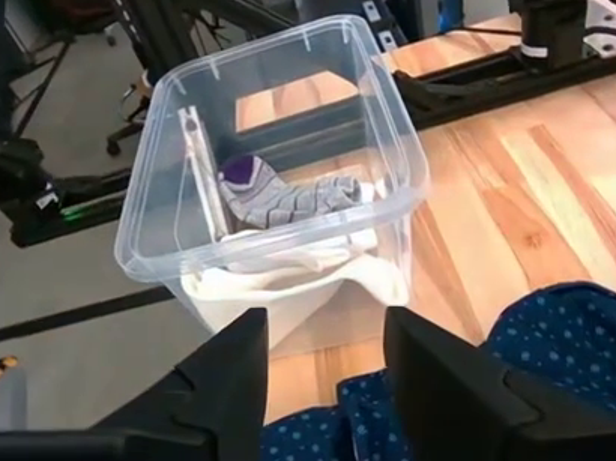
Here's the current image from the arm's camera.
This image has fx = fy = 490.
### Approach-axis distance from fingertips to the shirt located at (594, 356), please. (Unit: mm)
157 mm

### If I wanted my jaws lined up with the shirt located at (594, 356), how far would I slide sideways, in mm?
173 mm right

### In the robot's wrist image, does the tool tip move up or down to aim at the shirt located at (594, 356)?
down

